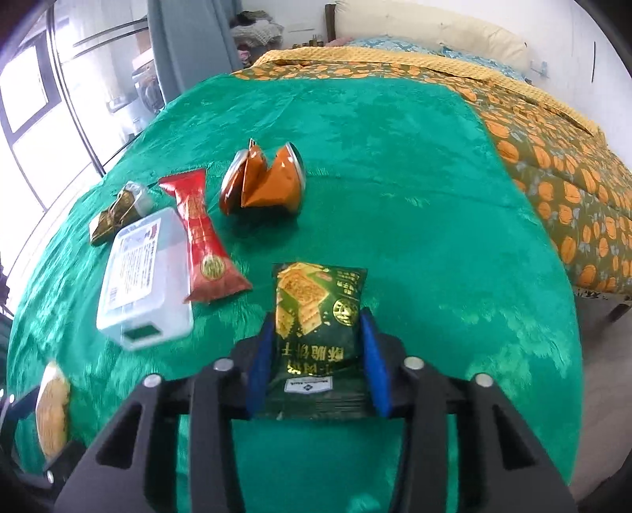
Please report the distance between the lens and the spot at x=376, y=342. 8.9cm
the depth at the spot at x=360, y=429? 9.0cm
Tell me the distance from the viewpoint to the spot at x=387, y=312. 12.6cm
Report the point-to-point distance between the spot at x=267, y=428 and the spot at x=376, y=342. 6.6cm
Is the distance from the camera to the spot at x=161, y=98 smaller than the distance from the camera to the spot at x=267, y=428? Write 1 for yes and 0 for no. 0
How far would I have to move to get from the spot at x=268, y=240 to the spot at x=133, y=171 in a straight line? 30.9cm
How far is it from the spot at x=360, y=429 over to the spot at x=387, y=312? 6.3cm
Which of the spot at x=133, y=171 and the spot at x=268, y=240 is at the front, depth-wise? the spot at x=268, y=240
